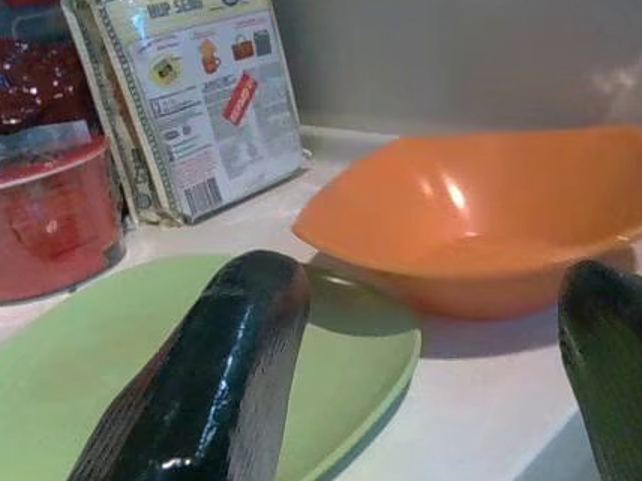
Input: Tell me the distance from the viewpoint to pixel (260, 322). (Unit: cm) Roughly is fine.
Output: 8 centimeters
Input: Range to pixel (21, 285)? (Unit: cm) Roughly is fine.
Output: 41 centimeters
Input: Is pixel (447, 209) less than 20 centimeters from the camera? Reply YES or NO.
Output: NO
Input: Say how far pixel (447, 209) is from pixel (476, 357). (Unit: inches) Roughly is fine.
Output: 5 inches
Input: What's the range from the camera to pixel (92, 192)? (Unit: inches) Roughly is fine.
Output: 17 inches
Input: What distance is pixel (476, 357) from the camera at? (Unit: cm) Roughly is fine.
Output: 26 centimeters
